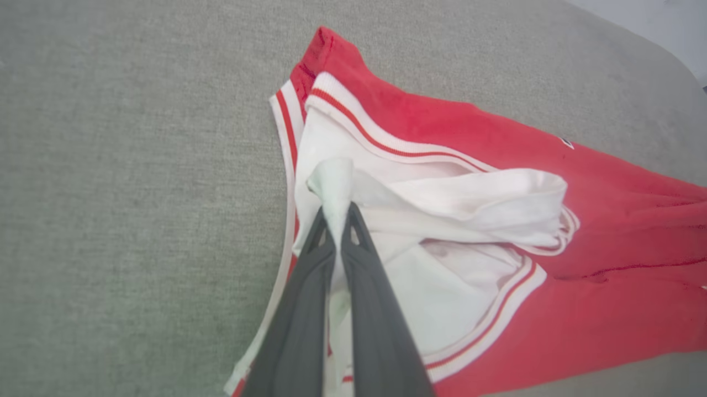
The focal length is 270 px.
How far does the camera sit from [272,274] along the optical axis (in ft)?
0.438

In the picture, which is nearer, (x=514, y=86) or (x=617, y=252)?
(x=617, y=252)

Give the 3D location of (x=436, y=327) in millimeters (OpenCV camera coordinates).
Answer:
(41, 68, 131)

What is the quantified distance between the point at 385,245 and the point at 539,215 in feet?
0.316

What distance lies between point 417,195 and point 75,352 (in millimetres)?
170

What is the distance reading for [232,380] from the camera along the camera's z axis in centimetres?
11.7

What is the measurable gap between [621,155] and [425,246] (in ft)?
0.785

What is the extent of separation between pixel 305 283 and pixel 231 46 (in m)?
0.163

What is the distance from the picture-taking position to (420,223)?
14.1 centimetres

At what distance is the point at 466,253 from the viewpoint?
153 mm

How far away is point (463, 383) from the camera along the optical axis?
0.441ft

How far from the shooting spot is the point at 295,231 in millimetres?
139

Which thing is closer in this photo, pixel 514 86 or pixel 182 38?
pixel 182 38

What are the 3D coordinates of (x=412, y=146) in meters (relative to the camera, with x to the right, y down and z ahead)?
(0.037, -0.027, 0.169)

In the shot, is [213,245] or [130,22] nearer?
[213,245]

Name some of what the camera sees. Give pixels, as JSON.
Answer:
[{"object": "bunched white sleeve panel", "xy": [337, 182]}]

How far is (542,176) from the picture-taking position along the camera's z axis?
0.161 metres

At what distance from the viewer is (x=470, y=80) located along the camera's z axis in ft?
0.709
